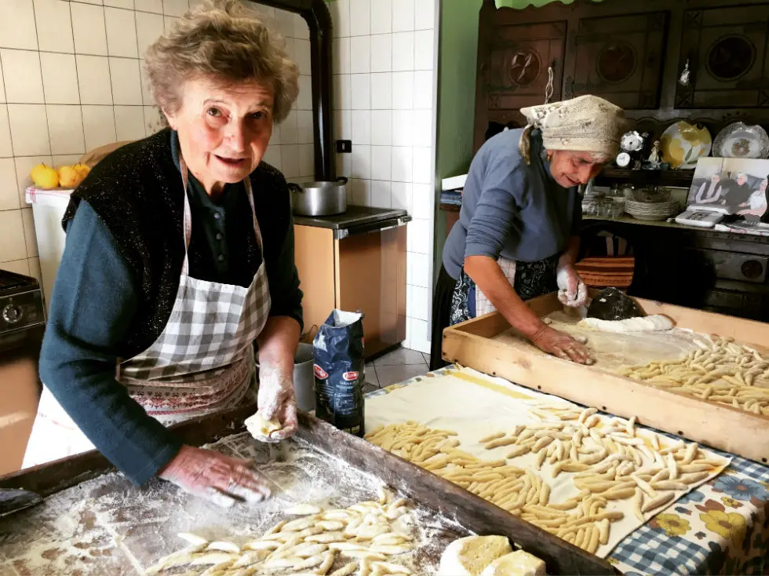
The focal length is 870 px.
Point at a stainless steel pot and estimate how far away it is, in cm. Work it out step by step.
Position in the image: (318, 198)
Opposite edges: (291, 199), (346, 195)
Size in pixels = sqrt((346 - 291)**2 + (199 - 195)**2) = 55 px
True size ~ 25.8 cm
Distance from the camera = focal length * true size / size in pixels = 870 * 25.8 / 55 = 408.1 cm
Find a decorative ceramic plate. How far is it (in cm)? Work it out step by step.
Position in the image: (685, 144)
Opposite edges: (662, 154), (709, 133)
Size in pixels = sqrt((709 - 662)**2 + (154 - 133)**2) = 51 px
True size ~ 23.3 cm
Distance from the camera = focal length * true size / size in pixels = 870 * 23.3 / 51 = 397.5 cm
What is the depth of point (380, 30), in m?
4.24
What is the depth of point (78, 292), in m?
1.72
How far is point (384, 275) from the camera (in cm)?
435.1
